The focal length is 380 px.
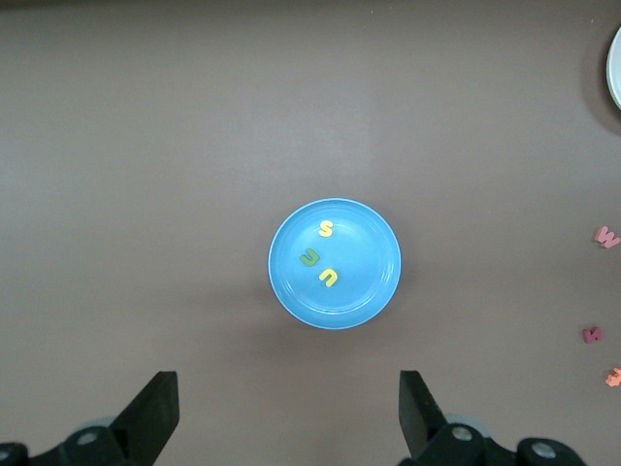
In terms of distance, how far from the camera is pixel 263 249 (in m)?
0.580

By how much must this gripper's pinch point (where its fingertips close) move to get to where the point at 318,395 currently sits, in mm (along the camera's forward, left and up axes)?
(437, -19, -191)

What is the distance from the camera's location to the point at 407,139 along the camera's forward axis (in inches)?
22.31

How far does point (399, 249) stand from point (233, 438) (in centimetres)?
40.6

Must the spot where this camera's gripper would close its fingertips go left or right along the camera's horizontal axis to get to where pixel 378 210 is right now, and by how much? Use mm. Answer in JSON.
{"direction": "right", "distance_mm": 110}

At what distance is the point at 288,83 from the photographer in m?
0.558

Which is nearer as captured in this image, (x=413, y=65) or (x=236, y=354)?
(x=413, y=65)

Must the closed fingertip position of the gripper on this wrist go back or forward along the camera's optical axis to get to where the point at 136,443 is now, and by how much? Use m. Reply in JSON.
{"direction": "back", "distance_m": 0.048}

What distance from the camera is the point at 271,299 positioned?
58.7 cm

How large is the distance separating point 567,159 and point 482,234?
171 millimetres

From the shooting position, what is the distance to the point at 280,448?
60.8cm

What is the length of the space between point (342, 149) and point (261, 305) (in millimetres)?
270

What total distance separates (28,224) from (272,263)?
0.382 meters

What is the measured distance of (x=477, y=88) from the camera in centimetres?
56.1

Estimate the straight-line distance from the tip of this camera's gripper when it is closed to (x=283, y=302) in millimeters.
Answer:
401

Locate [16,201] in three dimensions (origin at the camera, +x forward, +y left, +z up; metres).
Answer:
(0.571, 0.454, 0.055)

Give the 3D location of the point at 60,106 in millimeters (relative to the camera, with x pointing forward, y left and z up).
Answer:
(559, 379, 196)

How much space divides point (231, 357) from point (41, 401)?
31.6 cm

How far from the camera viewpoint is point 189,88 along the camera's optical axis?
21.96 inches

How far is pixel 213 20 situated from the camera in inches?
21.62

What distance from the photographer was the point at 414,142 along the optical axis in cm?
56.7

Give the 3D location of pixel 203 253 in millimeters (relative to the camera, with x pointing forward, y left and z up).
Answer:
(580, 170, -25)

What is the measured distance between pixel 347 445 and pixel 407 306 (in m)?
0.248
